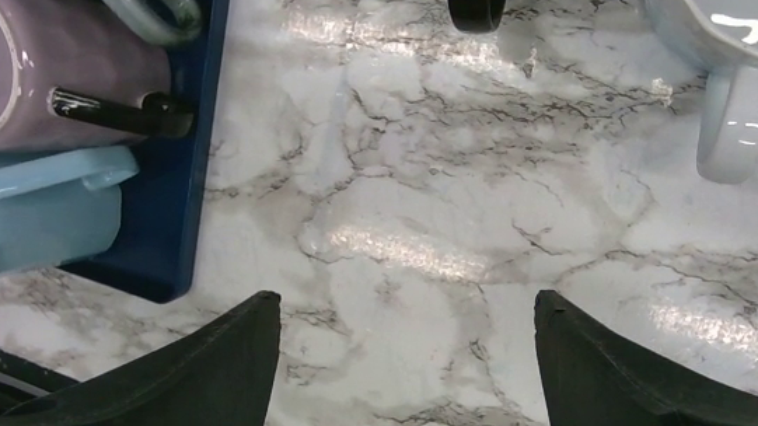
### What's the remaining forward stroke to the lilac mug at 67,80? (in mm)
144 millimeters in the pointing direction.

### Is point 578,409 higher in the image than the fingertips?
No.

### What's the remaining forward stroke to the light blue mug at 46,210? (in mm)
110 millimeters in the pointing direction.

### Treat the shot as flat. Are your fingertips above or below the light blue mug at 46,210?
In the shot, the fingertips are below the light blue mug at 46,210.

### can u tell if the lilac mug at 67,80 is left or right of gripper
The answer is left.

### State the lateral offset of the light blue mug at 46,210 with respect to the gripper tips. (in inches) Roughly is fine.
8 inches left or so.

